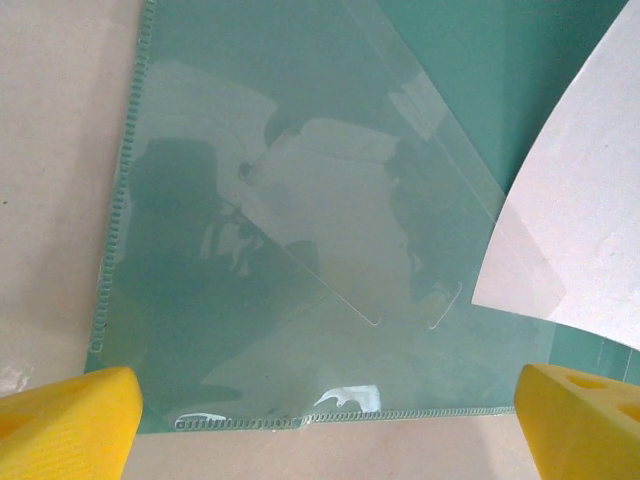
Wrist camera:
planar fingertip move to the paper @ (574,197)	Right by 11 centimetres, up by 1 centimetre.
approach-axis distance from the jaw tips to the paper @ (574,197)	10 centimetres.
